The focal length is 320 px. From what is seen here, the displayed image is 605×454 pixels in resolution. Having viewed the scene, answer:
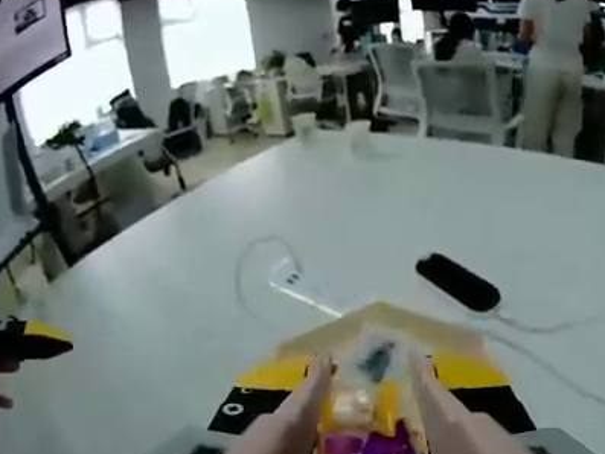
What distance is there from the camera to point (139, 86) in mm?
4034

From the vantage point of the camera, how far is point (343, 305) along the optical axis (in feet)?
1.230

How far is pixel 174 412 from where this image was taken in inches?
11.26

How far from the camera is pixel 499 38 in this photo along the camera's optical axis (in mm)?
4574

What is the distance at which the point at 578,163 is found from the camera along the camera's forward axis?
0.528 m

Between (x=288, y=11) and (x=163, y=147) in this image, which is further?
(x=288, y=11)

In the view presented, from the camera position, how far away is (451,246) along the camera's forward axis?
0.417 metres

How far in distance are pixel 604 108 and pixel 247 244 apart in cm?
262.4

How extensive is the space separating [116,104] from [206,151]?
1575 millimetres

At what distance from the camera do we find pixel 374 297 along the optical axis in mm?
373

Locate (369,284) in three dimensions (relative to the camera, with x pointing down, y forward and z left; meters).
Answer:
(0.073, 0.395, -0.083)

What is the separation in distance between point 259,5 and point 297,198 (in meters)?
5.746

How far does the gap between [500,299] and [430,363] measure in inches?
10.75

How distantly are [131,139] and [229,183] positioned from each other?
1.720m

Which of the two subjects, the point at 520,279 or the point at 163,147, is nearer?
the point at 520,279

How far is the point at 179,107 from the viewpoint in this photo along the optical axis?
2315 millimetres

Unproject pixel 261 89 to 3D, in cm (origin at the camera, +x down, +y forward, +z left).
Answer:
(-173.4, 385.1, 58.5)

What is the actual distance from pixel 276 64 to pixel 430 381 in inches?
169.68

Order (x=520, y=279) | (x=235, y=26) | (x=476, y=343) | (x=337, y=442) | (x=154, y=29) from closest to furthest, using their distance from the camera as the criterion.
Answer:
(x=337, y=442) → (x=476, y=343) → (x=520, y=279) → (x=154, y=29) → (x=235, y=26)

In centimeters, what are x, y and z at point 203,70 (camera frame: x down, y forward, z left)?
(-245.3, 464.6, 172.0)

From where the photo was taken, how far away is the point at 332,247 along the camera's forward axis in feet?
1.569

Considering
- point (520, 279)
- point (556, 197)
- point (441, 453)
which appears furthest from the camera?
point (556, 197)

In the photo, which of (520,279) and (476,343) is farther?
(520,279)
